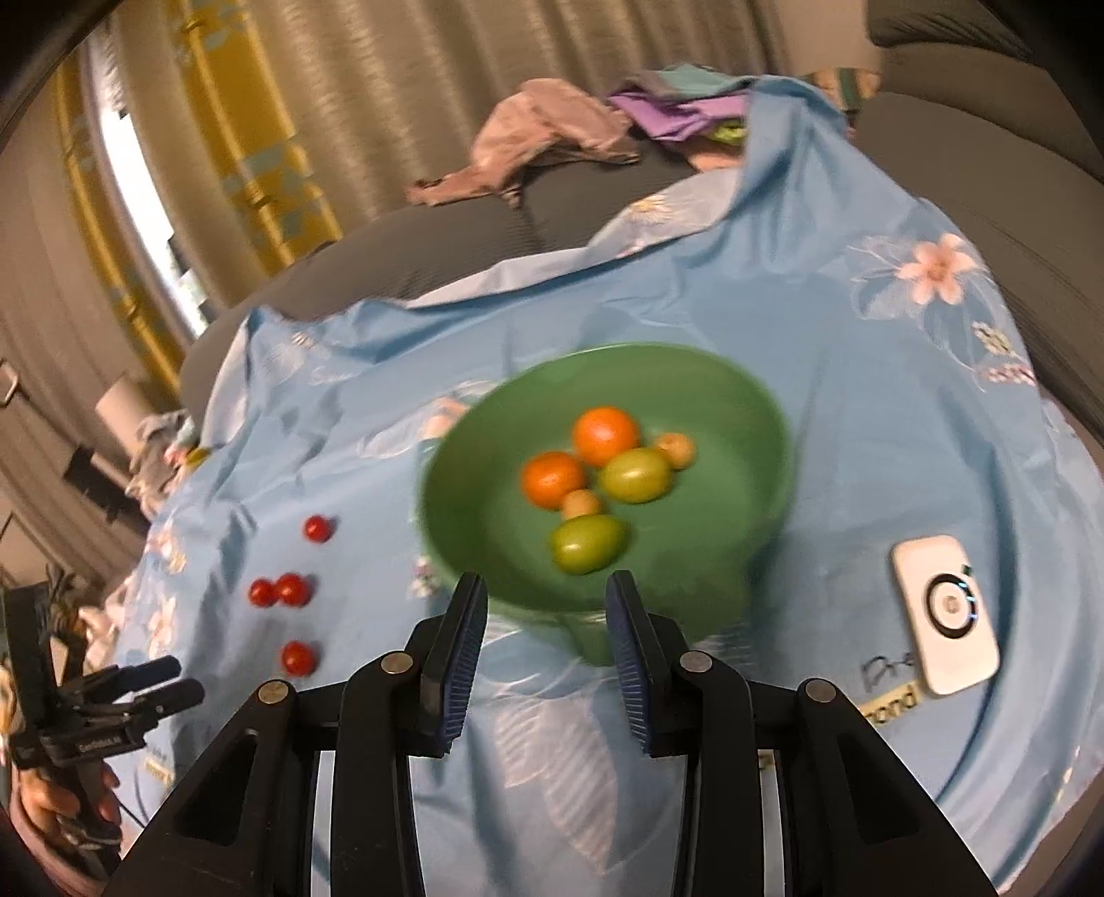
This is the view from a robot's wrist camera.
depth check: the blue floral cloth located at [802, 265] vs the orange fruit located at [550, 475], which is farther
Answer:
the blue floral cloth
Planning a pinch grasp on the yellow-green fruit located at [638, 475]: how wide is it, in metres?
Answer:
about 0.047 m
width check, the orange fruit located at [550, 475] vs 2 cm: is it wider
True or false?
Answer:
true
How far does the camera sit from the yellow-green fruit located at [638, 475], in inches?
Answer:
about 10.4 in
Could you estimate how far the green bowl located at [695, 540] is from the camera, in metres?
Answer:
about 0.243 m
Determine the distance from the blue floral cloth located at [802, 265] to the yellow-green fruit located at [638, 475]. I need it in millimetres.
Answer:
about 438 mm
